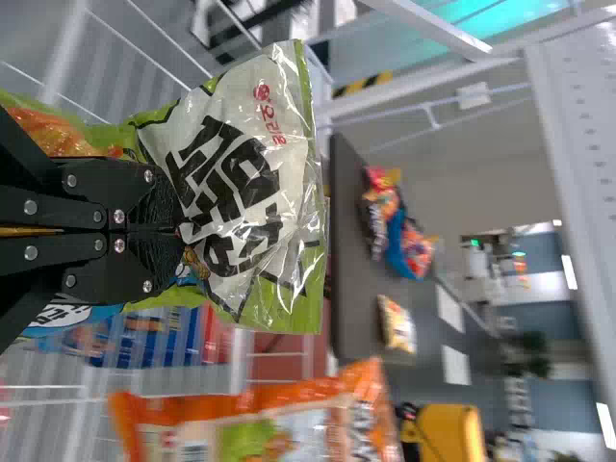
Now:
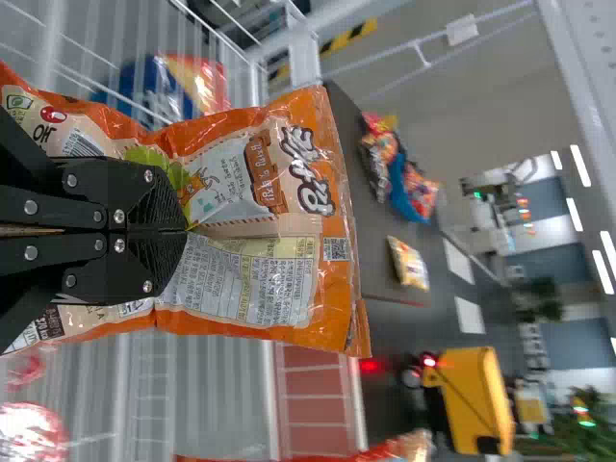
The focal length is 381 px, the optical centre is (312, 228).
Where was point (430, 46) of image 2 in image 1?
[441, 109]
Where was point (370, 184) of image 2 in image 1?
[366, 241]
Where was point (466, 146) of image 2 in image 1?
[467, 207]
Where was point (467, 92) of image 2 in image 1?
[472, 158]
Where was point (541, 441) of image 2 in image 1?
out of view
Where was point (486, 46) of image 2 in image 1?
[495, 116]
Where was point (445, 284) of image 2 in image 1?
[433, 333]
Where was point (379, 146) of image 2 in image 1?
[380, 203]
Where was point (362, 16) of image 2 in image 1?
[377, 68]
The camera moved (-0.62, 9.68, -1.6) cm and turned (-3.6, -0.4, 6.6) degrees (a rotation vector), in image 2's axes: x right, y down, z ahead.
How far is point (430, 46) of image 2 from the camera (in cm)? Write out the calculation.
Match in image 1: (441, 109)
Lens distortion: small
With the camera's turn undone = (441, 109) rotated by (3.6, 0.4, -6.6) degrees = (431, 67)
Parallax in y = 67 - 46 = 21 px
Pixels from centre = 67 - 228 = -161 px
Depth = (focal length * move down - pixels from centre * move ahead) / parallax = (381 * 9.68 - (-161) * (-1.6)) / 21 = (3688.08 - 257.6) / 21 = 3430.48 / 21 = 163.4 cm
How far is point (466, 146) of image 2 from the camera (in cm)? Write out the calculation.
Match in image 1: (467, 207)
Lens distortion: small
With the camera's turn undone = (467, 207) rotated by (3.6, 0.4, -6.6) degrees = (466, 165)
Parallax in y = 165 - 146 = 19 px
Pixels from centre = 165 - 228 = -63 px
Depth = (focal length * move down - pixels from centre * move ahead) / parallax = (381 * 9.68 - (-63) * (-1.6)) / 19 = (3688.08 - 100.8) / 19 = 3587.28 / 19 = 188.8 cm
